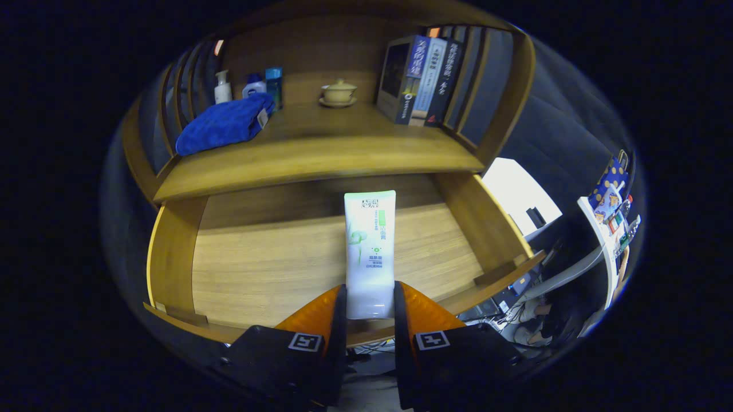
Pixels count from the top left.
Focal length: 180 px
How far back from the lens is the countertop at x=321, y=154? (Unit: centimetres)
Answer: roughly 23.3 centimetres
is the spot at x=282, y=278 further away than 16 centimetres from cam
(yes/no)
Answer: yes
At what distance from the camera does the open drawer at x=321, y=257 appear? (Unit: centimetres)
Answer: roughly 26.1 centimetres
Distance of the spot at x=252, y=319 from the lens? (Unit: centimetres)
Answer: roughly 16.5 centimetres
